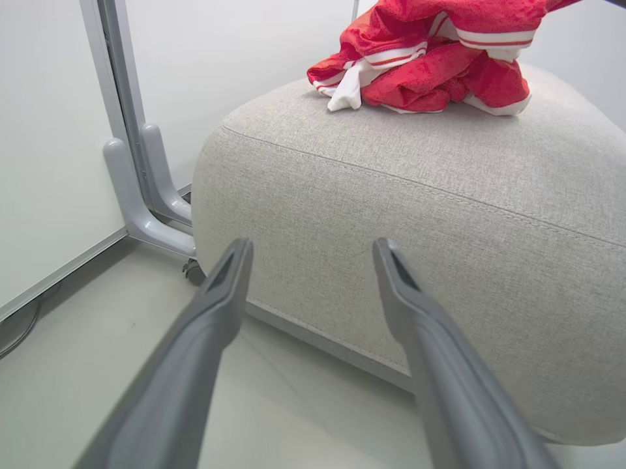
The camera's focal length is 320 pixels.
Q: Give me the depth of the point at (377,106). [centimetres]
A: about 35.3 cm
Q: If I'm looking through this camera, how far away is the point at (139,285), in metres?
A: about 0.589 m
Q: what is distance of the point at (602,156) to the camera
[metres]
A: about 0.297 m
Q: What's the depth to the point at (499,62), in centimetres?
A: about 31.4 cm
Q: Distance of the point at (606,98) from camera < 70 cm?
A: no
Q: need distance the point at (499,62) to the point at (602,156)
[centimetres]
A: about 13.8 cm
